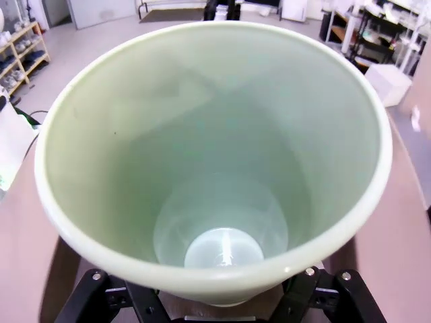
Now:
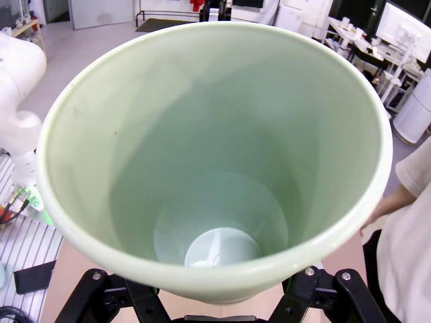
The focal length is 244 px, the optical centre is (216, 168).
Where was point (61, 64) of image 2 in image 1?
[65, 62]
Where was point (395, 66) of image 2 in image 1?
[410, 31]
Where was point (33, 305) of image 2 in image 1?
out of view
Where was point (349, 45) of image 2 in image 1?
[360, 11]
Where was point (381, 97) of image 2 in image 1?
[399, 67]
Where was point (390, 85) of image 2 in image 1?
[407, 51]
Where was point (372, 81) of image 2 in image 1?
[389, 48]
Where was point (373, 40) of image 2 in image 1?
[385, 5]
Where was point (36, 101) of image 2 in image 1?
[40, 100]
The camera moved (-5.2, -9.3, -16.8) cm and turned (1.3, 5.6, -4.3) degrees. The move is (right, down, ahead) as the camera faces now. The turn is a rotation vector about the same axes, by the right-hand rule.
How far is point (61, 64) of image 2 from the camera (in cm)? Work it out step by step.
Match in image 1: (65, 62)
Lens distortion: too large to triangulate
Depth ≈ 231.3 cm
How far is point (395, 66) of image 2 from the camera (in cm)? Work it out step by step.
Match in image 1: (410, 31)
Lens distortion: too large to triangulate
Depth ≈ 201.5 cm
